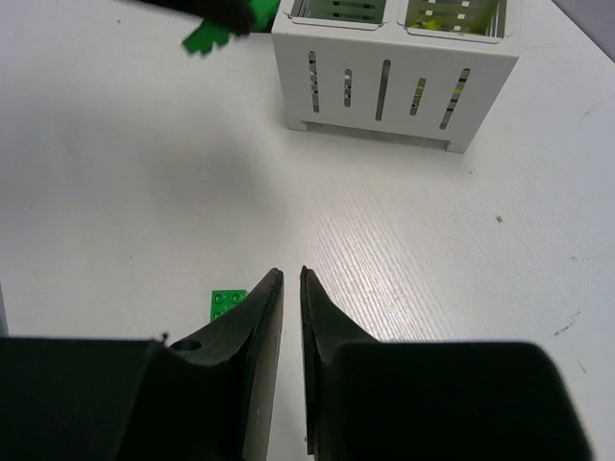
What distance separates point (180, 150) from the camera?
16.5 inches
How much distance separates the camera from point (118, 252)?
15.1 inches
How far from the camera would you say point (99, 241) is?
15.3 inches
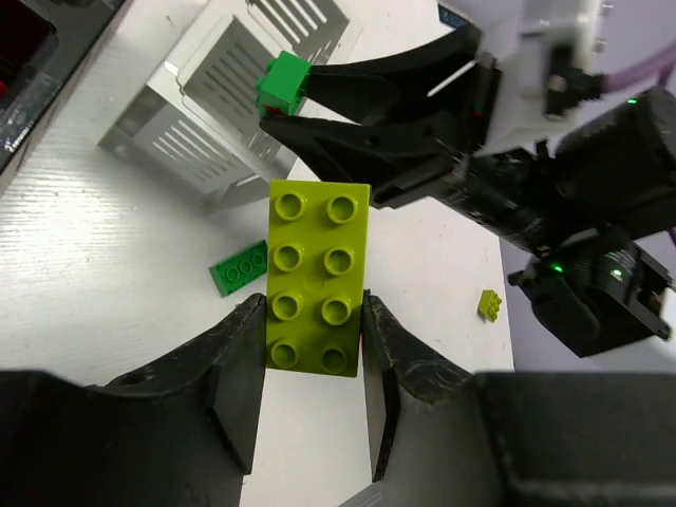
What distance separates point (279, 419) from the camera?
17.1 inches
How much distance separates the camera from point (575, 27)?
6.0 inches
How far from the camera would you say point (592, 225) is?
10.0 inches
